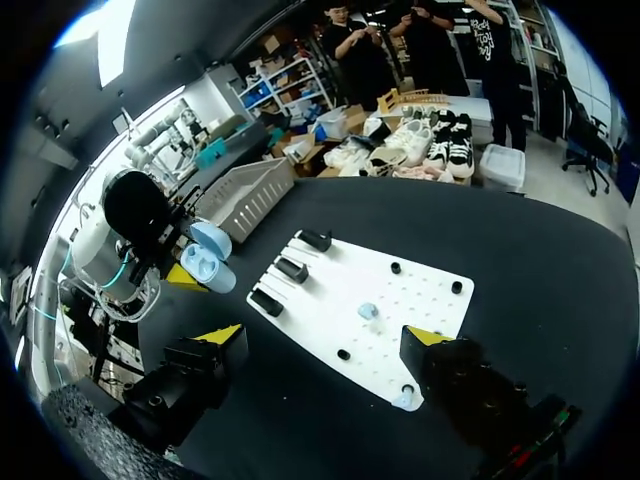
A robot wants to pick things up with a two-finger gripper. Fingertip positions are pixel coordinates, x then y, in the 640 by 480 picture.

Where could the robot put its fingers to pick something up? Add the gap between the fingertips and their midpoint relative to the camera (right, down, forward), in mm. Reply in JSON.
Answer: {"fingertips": [[262, 316], [279, 293]], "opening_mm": 42, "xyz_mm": [-78, 79, 293]}

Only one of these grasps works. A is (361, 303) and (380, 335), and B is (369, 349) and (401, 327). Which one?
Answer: A

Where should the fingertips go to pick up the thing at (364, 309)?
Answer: [[355, 325], [385, 306]]

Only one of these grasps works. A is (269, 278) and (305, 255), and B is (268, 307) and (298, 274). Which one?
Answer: A

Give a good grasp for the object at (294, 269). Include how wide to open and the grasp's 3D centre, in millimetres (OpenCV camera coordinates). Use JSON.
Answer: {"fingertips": [[276, 270], [319, 278]], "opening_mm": 85, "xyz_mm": [-42, 35, 311]}

